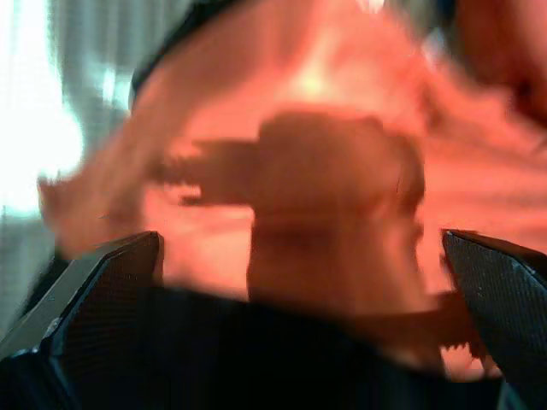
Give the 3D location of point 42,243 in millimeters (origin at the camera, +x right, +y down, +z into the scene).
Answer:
(-112, 19, 162)

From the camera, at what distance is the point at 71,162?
0.167 meters

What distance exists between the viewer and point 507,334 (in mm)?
79

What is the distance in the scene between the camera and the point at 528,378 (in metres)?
0.074

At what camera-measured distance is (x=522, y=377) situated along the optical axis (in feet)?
0.245

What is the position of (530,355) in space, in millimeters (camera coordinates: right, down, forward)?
(56, 33, 73)

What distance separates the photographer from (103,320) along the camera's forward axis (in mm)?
72

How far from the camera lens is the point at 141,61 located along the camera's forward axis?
17.3cm

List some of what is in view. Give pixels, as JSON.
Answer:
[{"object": "blurred coral cloth", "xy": [342, 102]}]

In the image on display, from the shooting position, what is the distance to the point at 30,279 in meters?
0.160

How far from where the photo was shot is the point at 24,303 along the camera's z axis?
15.8cm
